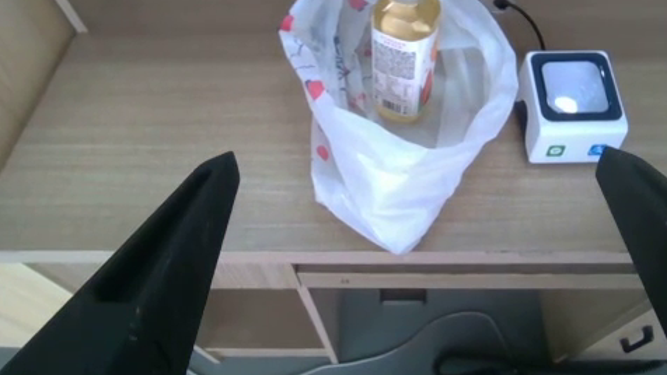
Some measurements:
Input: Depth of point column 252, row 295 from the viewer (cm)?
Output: around 105.9 cm
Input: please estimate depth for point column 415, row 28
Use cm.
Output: around 42.3 cm
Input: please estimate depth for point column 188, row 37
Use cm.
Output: around 64.0 cm
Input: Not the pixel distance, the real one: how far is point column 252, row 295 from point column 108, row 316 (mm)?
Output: around 1012 mm
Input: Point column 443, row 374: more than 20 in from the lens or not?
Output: yes
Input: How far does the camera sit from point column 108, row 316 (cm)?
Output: around 8.1 cm
